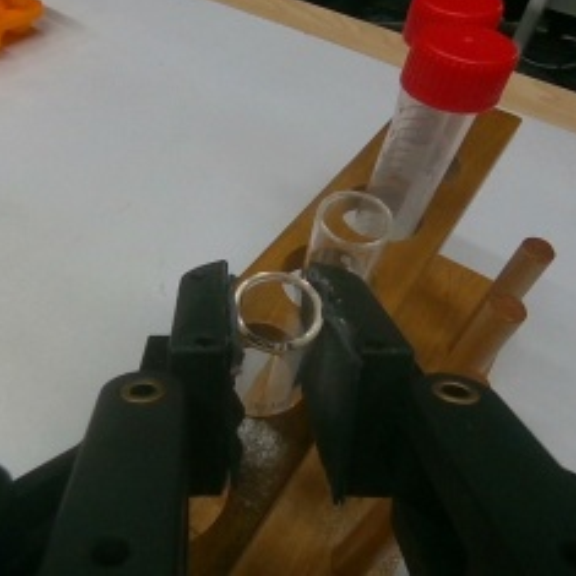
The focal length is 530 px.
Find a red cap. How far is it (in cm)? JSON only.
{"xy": [462, 57], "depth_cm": 10.4}
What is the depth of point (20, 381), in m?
0.201
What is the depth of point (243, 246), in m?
0.251
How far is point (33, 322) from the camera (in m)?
0.219
